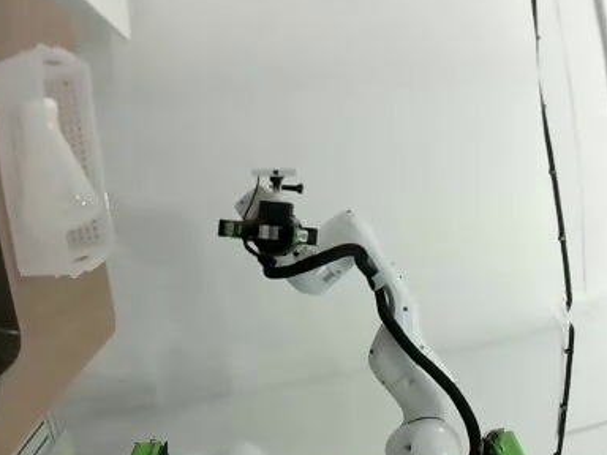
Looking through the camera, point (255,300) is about 1.525 metres away.
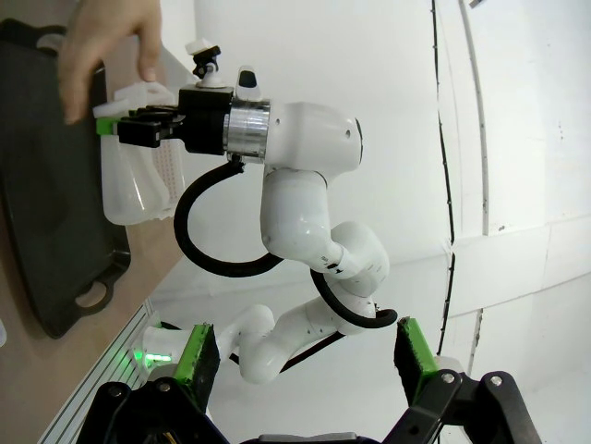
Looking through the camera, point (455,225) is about 1.550 metres away.
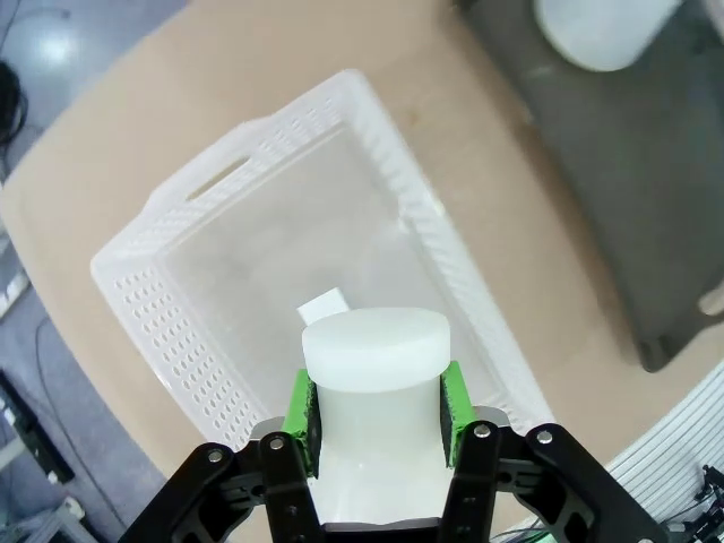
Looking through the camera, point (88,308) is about 0.306 metres away.
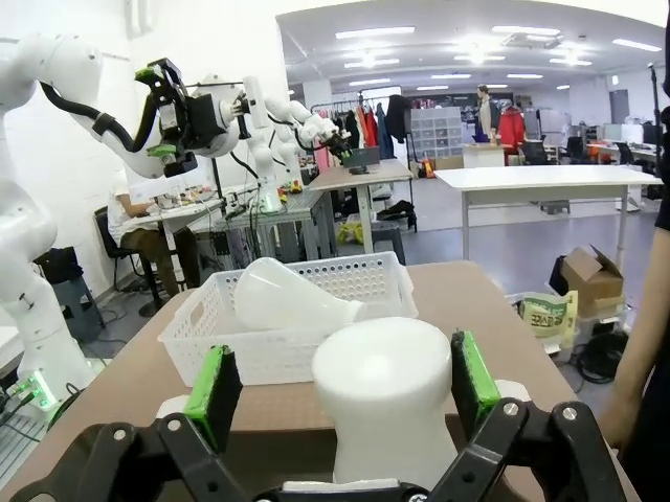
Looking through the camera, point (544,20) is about 3.610 metres away.
